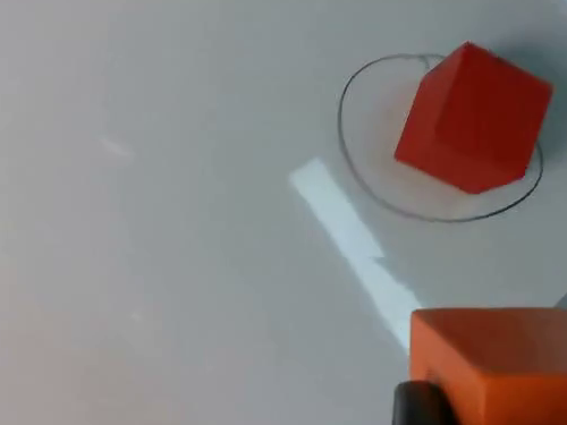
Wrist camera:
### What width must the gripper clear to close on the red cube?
Somewhere near 7 centimetres.

